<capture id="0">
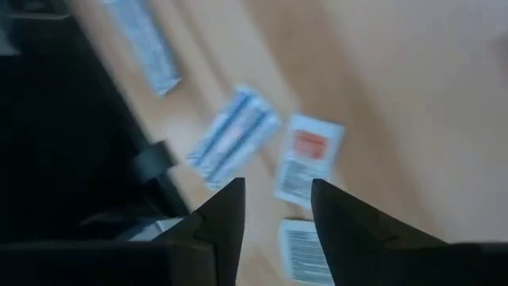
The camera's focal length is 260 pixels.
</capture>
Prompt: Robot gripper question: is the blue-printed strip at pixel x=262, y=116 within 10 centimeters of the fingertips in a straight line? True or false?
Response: true

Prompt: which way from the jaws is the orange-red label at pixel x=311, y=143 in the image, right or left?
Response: right

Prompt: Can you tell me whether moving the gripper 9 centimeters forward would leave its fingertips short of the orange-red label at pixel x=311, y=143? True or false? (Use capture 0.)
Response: false

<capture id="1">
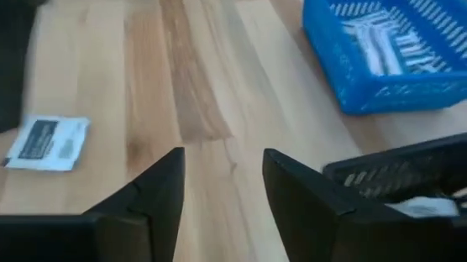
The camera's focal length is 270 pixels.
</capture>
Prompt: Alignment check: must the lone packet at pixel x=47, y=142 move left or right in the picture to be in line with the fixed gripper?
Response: right

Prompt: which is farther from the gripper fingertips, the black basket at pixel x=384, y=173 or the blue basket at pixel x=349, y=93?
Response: blue basket

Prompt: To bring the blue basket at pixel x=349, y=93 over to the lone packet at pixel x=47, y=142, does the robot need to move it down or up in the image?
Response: down

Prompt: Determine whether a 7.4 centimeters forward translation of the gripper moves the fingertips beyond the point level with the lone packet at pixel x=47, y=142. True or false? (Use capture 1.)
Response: false

